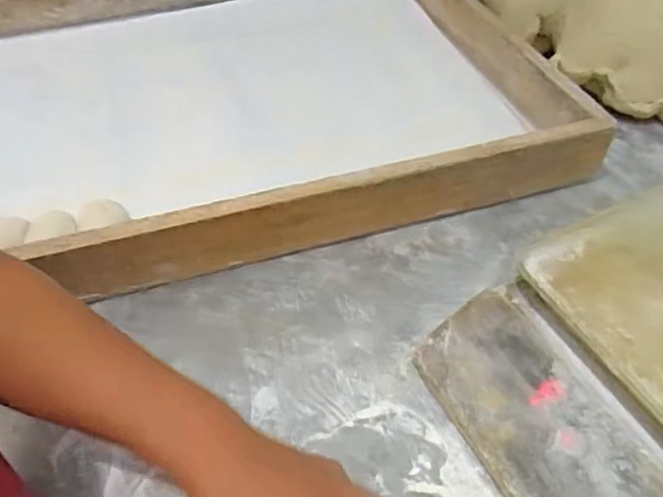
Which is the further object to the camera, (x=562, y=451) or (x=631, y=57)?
(x=631, y=57)

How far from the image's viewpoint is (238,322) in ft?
1.684

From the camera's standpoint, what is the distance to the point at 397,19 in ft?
2.895

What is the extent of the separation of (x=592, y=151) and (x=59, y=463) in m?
0.562

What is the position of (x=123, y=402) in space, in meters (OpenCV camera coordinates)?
(-0.117, 0.085, 0.319)

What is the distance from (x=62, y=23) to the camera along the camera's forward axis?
0.810m

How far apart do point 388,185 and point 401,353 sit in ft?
0.494

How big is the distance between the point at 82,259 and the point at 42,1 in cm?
52.7

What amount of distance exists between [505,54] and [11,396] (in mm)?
674

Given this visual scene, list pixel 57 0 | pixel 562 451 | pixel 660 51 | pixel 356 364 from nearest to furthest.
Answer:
pixel 562 451
pixel 356 364
pixel 660 51
pixel 57 0

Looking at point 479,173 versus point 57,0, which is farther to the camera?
point 57,0

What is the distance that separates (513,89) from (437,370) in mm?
447

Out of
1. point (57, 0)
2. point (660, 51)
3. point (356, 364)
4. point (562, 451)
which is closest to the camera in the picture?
point (562, 451)

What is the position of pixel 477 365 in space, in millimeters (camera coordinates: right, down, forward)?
(111, 88, 455)

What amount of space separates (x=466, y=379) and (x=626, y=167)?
0.371 m

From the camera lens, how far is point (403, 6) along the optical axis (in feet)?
2.919

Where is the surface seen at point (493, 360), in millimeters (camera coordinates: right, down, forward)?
(121, 83, 450)

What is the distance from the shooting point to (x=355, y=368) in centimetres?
48.8

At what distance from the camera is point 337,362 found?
49.1 centimetres

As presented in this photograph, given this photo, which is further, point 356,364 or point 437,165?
point 437,165

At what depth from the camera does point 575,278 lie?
1.430 ft

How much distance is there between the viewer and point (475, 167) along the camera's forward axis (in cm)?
55.5

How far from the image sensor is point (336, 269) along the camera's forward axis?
560mm
